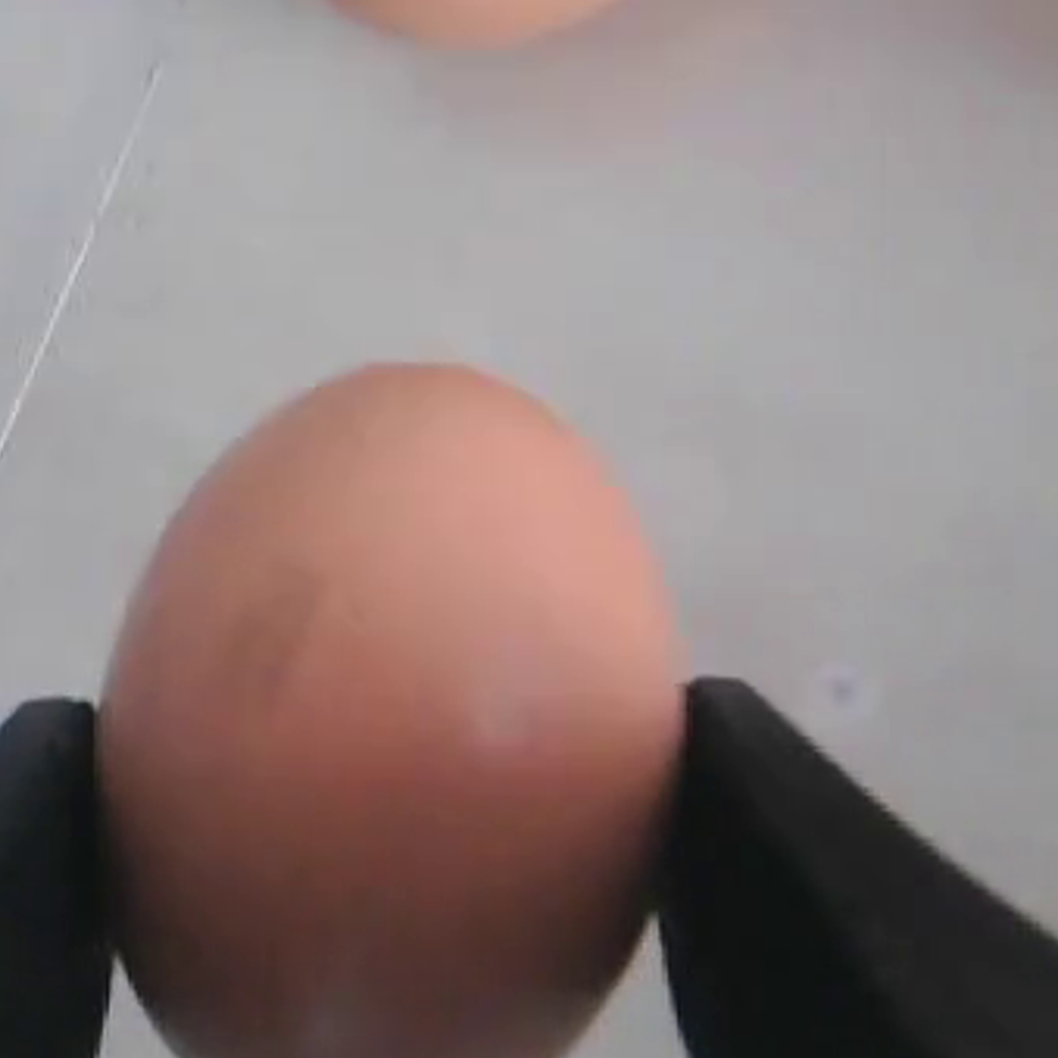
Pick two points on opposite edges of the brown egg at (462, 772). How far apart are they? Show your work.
Real size ≈ 3.8 cm
Opposite edges: (103, 700), (660, 812)
Size in pixels = √((660 - 103)² + (812 - 700)²) = 568 px
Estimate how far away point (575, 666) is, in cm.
9.6
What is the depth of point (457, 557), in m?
0.095
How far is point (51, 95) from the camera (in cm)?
24.0
